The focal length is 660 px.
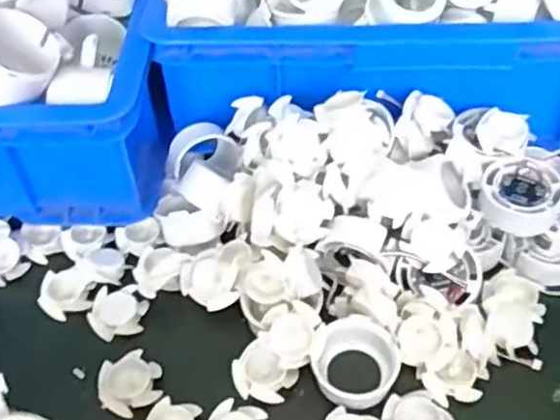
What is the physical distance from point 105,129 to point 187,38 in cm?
9.4

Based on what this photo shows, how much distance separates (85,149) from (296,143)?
0.149m

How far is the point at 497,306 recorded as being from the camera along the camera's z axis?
0.429 metres

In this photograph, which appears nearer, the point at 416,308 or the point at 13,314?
the point at 416,308

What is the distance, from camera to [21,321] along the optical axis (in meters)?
0.481

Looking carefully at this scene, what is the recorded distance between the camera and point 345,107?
1.505 ft

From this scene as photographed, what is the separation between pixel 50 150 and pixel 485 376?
32.6 centimetres

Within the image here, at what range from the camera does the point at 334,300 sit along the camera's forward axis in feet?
1.494

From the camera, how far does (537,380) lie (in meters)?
0.425

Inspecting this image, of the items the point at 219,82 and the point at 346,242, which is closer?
the point at 346,242

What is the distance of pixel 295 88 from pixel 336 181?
0.275 ft

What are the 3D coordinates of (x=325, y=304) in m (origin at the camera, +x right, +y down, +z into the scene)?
(0.031, 0.064, 0.448)

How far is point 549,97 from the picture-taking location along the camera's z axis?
1.643ft

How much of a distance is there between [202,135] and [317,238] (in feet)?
0.415

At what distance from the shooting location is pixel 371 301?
42.9cm

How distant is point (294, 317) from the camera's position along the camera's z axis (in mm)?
421

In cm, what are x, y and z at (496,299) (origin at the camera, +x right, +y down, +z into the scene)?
(14.1, 5.8, 43.6)

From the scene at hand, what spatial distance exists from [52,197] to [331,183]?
0.713 feet

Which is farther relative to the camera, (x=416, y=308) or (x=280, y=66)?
(x=280, y=66)

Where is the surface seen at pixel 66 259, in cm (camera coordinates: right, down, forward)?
(-16.5, 3.8, 49.9)

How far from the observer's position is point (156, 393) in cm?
42.5
